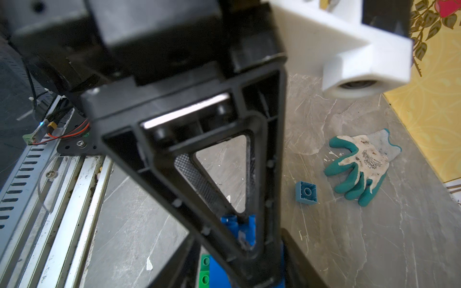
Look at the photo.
From the camera, how far is the small blue brick?
From the lens, the small blue brick is about 30.1 cm away.

Tell me the width of the small blue brick in the real world.
The small blue brick is approximately 3.9 cm in width.

